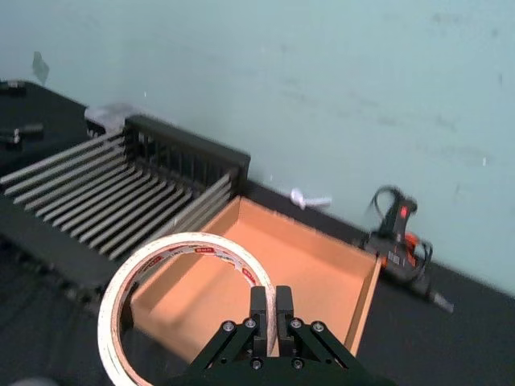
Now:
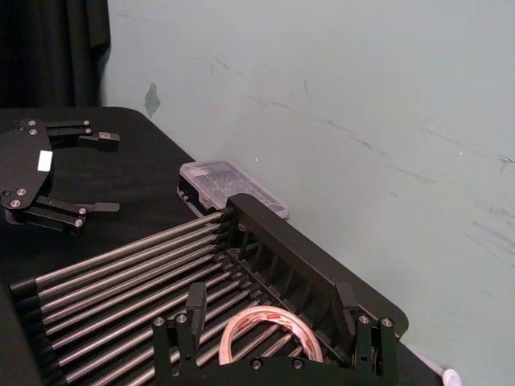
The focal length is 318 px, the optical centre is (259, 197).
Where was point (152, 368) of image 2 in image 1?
[100, 225]
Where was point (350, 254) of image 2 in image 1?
[225, 142]
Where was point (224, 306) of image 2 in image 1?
[141, 189]
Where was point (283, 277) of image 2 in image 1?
[177, 161]
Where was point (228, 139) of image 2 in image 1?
[119, 84]
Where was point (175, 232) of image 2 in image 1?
[91, 144]
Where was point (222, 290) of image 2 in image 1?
[138, 182]
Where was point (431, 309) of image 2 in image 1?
[277, 158]
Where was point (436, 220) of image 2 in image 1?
[261, 98]
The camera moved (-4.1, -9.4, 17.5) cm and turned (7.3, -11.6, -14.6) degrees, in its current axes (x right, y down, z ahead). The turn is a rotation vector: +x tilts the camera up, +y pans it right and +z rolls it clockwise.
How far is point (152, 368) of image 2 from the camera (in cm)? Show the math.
Same point in image 1: (100, 225)
Lens distortion: small
Without the rotation = (100, 225) rotated by (-7.3, 11.6, 14.6) degrees = (166, 232)
Disparity in y = 232 − 368 = -136 px
Pixels from centre = 232 − 197 = 35 px
Depth = (focal length × move down − pixels from centre × move ahead) ÷ disparity = (318 × (-9.4) − 35 × 17.5) ÷ (-136) = (-2989.2 − 612.5) ÷ (-136) = -3601.7 ÷ (-136) = 26.5 cm
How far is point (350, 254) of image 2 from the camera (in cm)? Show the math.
Same point in image 1: (225, 142)
Lens distortion: small
Without the rotation = (225, 142) rotated by (-7.3, 11.6, 14.6) degrees = (299, 184)
Disparity in y = 184 − 254 = -70 px
Pixels from centre = 184 − 197 = -13 px
Depth = (focal length × move down − pixels from centre × move ahead) ÷ disparity = (318 × (-9.4) − (-13) × 17.5) ÷ (-70) = (-2989.2 − (-227.5)) ÷ (-70) = -2761.7 ÷ (-70) = 39.5 cm
